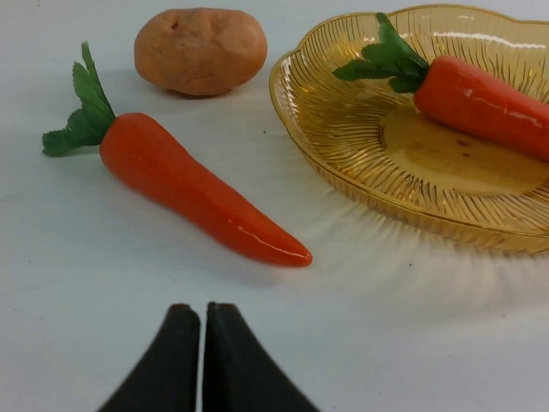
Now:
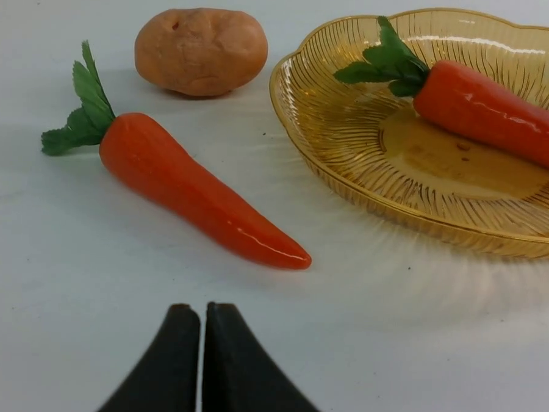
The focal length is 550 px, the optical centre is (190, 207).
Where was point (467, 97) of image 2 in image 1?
[467, 93]
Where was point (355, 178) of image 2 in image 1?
[355, 175]
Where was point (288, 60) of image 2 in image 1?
[287, 58]
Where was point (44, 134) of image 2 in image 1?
[44, 135]
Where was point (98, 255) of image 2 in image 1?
[100, 255]
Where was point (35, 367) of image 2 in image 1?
[38, 367]
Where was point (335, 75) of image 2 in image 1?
[335, 73]
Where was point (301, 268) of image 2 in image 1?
[302, 265]
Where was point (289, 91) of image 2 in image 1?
[289, 89]
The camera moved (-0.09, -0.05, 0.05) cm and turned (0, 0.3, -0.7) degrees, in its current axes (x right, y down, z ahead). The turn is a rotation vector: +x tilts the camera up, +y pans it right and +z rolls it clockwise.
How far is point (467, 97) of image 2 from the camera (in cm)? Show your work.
Match in image 1: (467, 93)
Lens distortion: small
Corrected for the turn = (467, 93) rotated by (0, -0.3, 0.7) degrees = (465, 97)
Disparity in x = 465 - 467 = -2 px, too small to triangulate
Depth by eye ≈ 33.7 cm
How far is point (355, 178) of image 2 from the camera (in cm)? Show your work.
Match in image 1: (355, 175)
Lens distortion: small
Corrected for the turn = (355, 175) rotated by (0, -0.3, 0.7) degrees = (352, 177)
Disparity in x = 352 - 355 = -3 px, too small to triangulate
Depth by eye ≈ 32.9 cm
